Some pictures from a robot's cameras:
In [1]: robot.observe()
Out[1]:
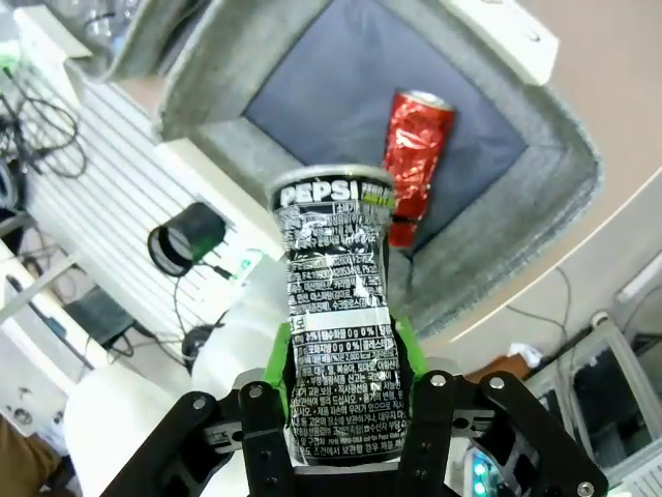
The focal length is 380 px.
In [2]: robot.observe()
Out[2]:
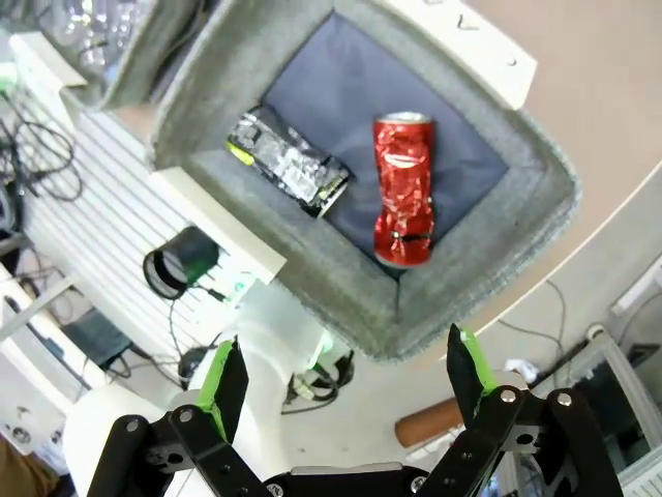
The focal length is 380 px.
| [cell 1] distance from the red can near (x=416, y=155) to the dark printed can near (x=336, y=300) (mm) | 217 |
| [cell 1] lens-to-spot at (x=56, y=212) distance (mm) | 583 |
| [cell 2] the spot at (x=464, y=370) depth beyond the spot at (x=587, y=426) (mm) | 46 |
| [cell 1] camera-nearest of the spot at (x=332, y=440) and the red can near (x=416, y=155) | spot at (x=332, y=440) |
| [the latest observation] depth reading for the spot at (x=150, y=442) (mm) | 87 |
